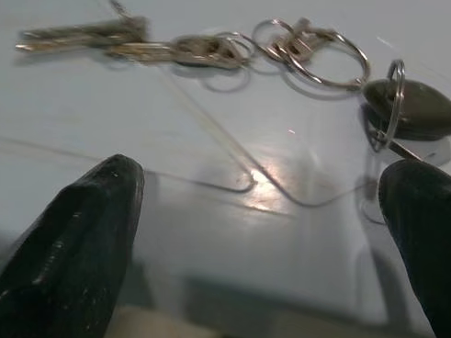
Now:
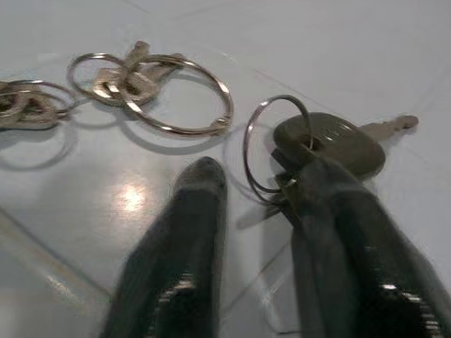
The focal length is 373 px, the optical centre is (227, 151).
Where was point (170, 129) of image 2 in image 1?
[318, 81]
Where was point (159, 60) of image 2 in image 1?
[316, 32]
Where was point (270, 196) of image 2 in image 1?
[388, 139]
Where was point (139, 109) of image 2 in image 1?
[298, 64]
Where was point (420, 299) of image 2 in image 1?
on the gripper
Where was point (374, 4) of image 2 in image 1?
out of view
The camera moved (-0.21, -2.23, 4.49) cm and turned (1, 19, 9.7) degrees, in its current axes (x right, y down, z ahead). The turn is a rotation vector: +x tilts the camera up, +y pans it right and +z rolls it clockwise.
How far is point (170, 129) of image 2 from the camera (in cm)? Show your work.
Match in image 1: (318, 81)
Lens distortion: small
Corrected for the turn = (318, 81) rotated by (-1, -19, -9.7) degrees = (181, 85)
Parallax in y = 85 − 129 = -44 px
Pixels from centre = 85 − 151 = -66 px
Depth = (focal length × move down − pixels from centre × move ahead) ÷ parallax = (373 × (-2.23) − (-66) × 4.49) ÷ (-44) = (-831.79 − (-296.34)) ÷ (-44) = -535.45 ÷ (-44) = 12.2 cm
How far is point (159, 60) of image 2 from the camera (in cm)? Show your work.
Match in image 1: (316, 32)
Lens distortion: small
Corrected for the turn = (316, 32) rotated by (-1, -19, -9.7) degrees = (171, 38)
Parallax in y = 38 − 60 = -22 px
Pixels from centre = 38 − 151 = -113 px
Depth = (focal length × move down − pixels from centre × move ahead) ÷ parallax = (373 × (-2.23) − (-113) × 4.49) ÷ (-22) = (-831.79 − (-507.37)) ÷ (-22) = -324.42 ÷ (-22) = 14.7 cm
